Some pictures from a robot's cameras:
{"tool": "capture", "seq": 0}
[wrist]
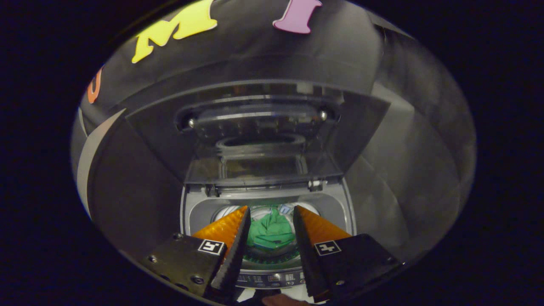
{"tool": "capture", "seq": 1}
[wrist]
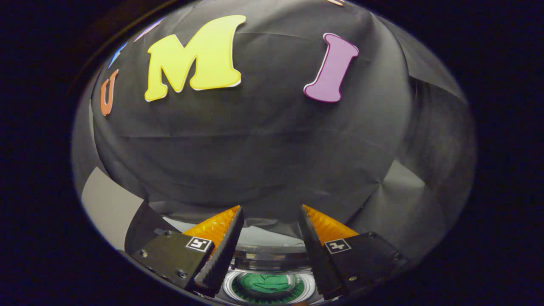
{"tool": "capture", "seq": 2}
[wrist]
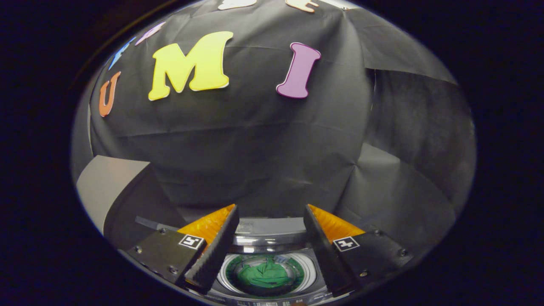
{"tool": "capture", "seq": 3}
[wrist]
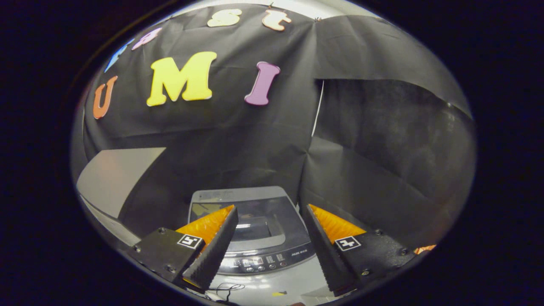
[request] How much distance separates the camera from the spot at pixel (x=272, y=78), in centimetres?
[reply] ~64cm.
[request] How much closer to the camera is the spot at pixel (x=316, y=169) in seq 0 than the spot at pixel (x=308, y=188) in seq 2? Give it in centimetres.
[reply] 49cm.
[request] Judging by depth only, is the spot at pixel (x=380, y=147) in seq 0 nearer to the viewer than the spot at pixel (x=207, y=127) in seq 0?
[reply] No.
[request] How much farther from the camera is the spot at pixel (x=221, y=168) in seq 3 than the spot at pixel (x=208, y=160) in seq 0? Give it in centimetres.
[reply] 63cm.
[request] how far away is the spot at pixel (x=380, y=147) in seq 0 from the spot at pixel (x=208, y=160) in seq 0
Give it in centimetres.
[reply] ~63cm.
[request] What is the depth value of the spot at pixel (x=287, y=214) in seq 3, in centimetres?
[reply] ~41cm.
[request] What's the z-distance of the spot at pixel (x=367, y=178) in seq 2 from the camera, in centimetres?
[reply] ~53cm.
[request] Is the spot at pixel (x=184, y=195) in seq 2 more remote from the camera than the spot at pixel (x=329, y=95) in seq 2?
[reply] Yes.
